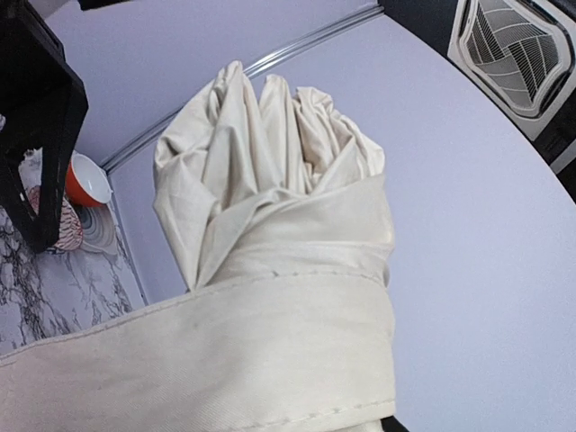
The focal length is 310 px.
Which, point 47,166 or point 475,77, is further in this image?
point 475,77

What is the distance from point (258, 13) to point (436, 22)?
164.9 centimetres

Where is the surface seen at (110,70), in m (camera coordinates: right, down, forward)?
(-0.394, -0.331, 0.592)

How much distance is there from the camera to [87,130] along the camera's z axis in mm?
683

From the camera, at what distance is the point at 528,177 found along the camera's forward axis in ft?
1.833

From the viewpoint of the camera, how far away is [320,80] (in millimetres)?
774

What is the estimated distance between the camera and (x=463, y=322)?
1.652ft

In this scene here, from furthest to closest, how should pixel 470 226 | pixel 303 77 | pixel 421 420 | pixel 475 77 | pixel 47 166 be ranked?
pixel 475 77 → pixel 303 77 → pixel 470 226 → pixel 421 420 → pixel 47 166

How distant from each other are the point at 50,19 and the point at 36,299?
518 mm

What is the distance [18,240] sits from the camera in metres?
0.342

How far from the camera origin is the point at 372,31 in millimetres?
809

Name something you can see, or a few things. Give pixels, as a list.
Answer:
- orange bowl (85, 180)

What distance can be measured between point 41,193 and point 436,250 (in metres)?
0.625

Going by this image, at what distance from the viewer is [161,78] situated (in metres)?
0.699

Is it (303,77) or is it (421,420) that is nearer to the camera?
(421,420)

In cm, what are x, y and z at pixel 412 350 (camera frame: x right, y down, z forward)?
(24.9, 25.8, 51.0)

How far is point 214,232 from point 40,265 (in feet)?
1.527

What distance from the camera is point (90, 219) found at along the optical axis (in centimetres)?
55.2
